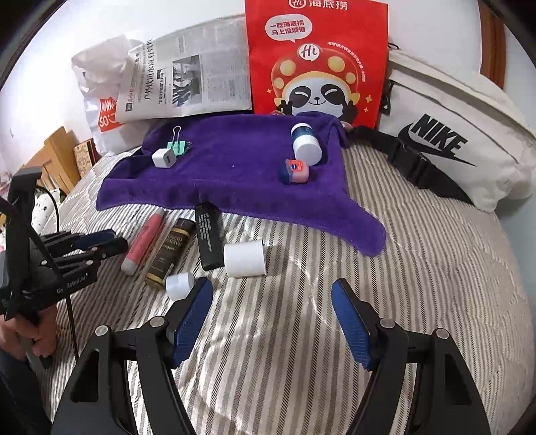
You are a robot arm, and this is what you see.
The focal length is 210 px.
Input: What's the camera's distance to the purple towel seen at (235,157)? (Unit: m)
Output: 0.290 meters
Input: Could a parallel gripper set to 0.07 meters close around the white roll seen at (243,259)?
Output: yes
Input: In terms of distance to the camera, which is greater: the white roll seen at (243,259) or the pink pen seen at (144,237)?
Output: the pink pen
